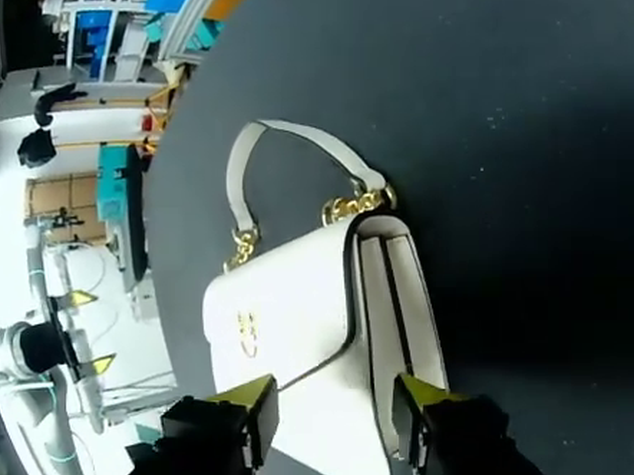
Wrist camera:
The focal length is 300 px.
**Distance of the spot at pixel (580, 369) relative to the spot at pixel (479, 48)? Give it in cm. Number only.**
15.8

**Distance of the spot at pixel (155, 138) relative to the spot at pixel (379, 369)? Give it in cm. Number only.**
384.5

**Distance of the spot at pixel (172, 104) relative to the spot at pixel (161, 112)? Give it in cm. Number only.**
21.2

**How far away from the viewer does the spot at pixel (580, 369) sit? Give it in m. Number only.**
0.085

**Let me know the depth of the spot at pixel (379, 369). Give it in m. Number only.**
0.112

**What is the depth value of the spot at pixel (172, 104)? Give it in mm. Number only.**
3020

